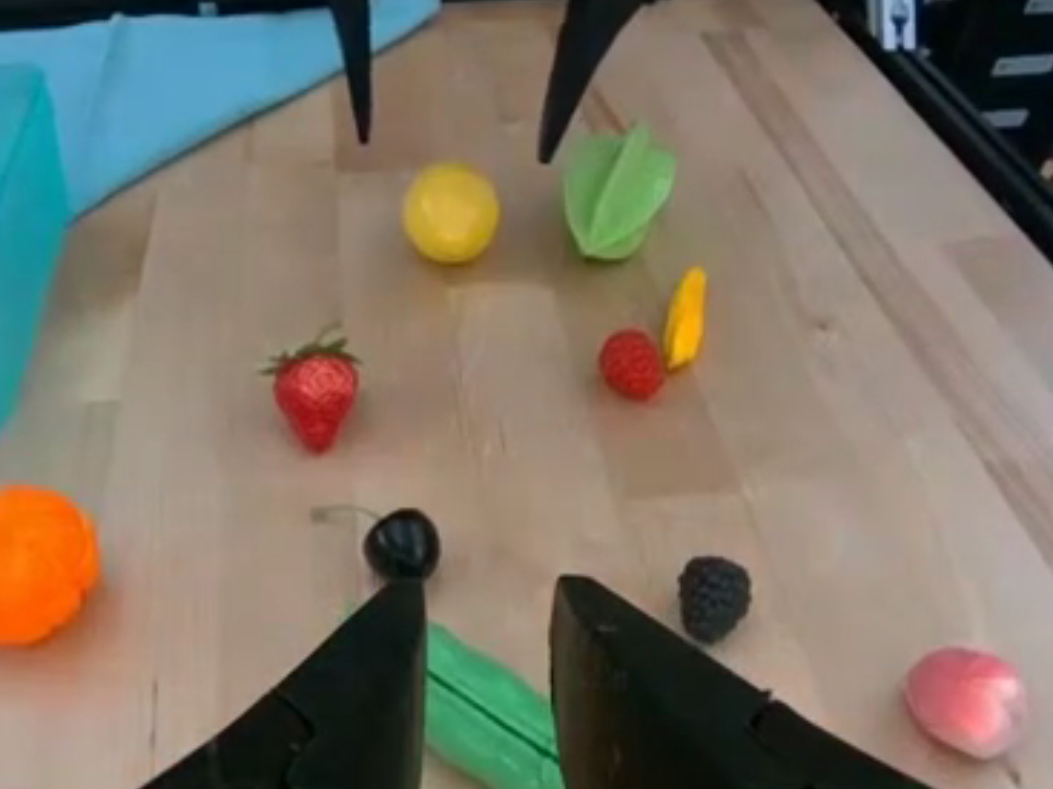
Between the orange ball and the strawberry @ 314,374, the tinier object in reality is the strawberry.
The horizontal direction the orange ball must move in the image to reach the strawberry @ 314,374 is right.
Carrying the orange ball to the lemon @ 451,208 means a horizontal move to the right in the frame.
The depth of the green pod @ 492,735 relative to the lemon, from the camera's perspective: closer.
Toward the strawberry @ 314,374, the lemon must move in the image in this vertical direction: down.
